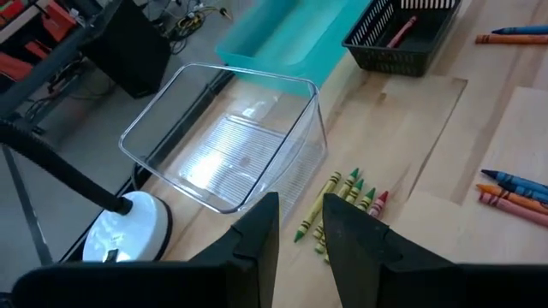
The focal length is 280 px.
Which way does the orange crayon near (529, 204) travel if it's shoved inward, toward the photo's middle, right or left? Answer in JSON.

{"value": "left"}

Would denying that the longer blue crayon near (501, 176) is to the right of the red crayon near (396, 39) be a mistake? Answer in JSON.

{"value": "yes"}

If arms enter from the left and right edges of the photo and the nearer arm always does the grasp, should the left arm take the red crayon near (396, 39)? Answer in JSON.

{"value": "no"}

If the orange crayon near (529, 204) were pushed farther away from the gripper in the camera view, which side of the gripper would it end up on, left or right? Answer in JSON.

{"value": "right"}

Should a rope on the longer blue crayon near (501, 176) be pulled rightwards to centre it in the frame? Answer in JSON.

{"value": "no"}

